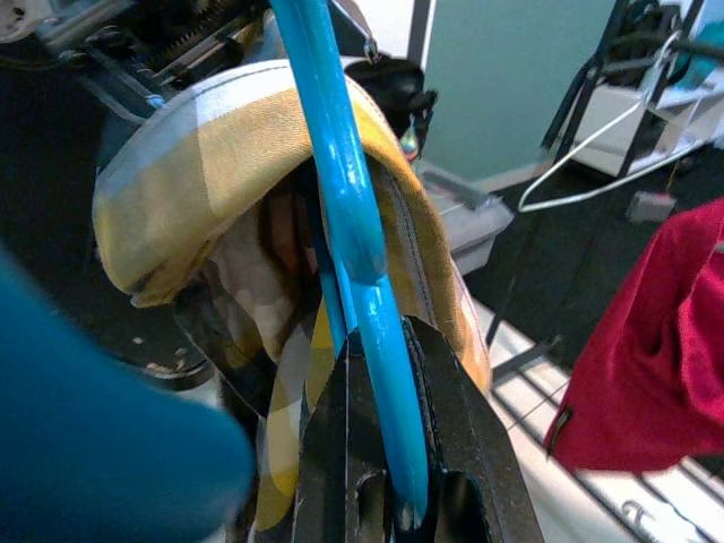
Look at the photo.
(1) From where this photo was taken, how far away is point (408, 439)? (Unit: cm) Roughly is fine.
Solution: Roughly 6 centimetres from the viewpoint.
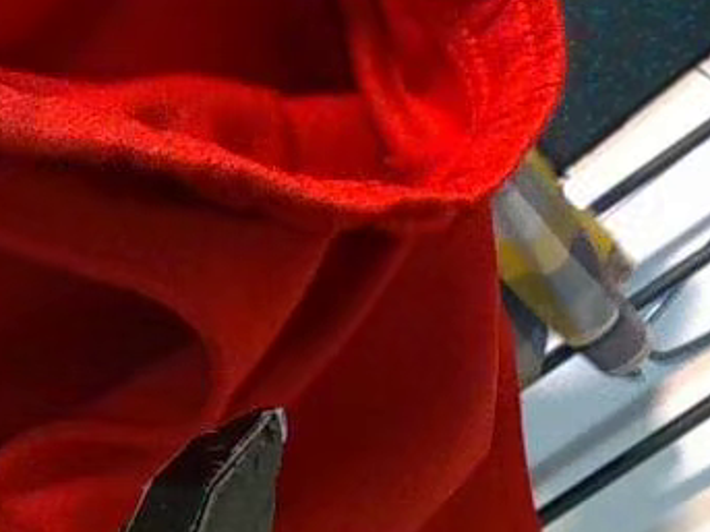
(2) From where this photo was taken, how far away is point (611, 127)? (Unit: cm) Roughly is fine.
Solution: Roughly 93 centimetres from the viewpoint.
